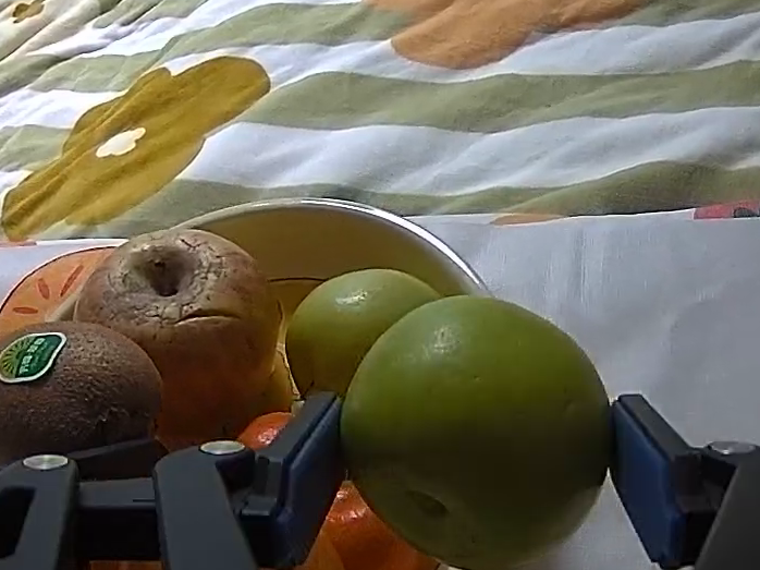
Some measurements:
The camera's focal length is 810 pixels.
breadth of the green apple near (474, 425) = 44 millimeters
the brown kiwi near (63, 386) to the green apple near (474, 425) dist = 116 millimeters
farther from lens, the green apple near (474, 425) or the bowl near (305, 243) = the bowl
